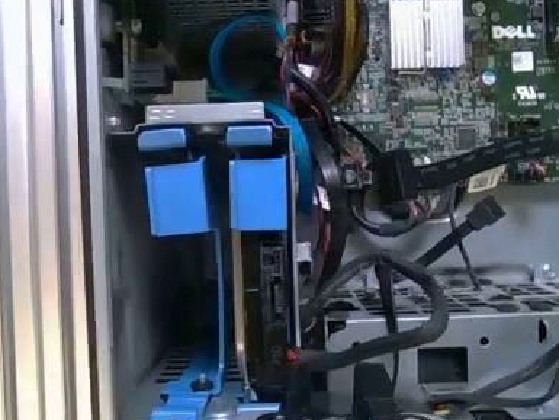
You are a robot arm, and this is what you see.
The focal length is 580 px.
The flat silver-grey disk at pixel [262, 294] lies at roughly 22 centimetres from the camera.
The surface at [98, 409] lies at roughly 21 centimetres from the camera.
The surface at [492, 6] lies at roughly 34 centimetres from the camera.
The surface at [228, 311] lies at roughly 25 centimetres from the camera.
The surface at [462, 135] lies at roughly 35 centimetres from the camera.
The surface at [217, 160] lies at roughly 22 centimetres from the camera.
